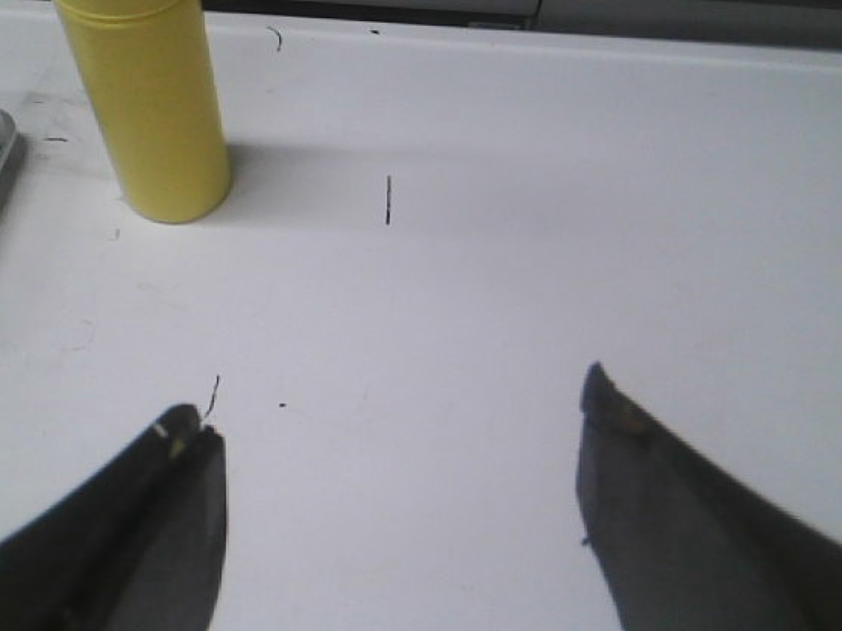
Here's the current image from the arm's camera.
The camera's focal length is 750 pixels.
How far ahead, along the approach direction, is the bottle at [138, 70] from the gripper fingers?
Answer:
24.2 cm
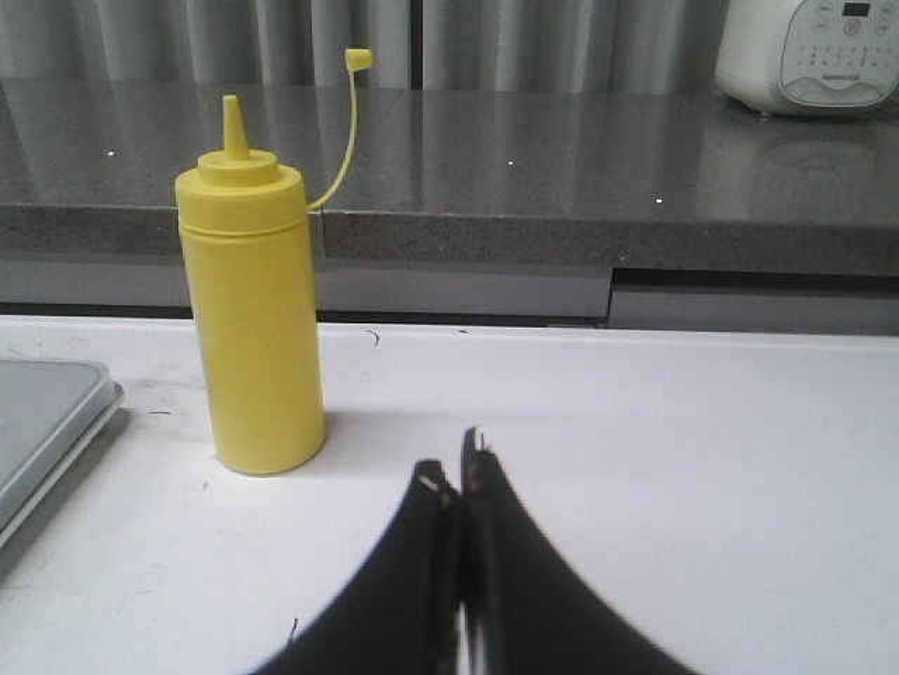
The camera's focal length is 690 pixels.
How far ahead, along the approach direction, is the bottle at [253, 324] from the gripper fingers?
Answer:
22.3 cm
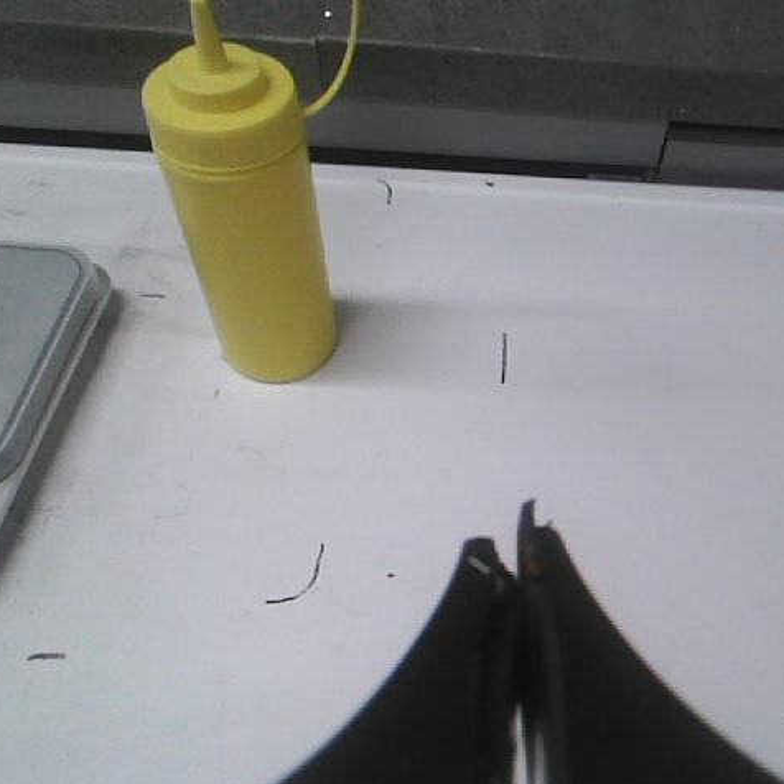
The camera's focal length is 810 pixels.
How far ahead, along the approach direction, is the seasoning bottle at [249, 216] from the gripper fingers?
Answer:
24.8 cm
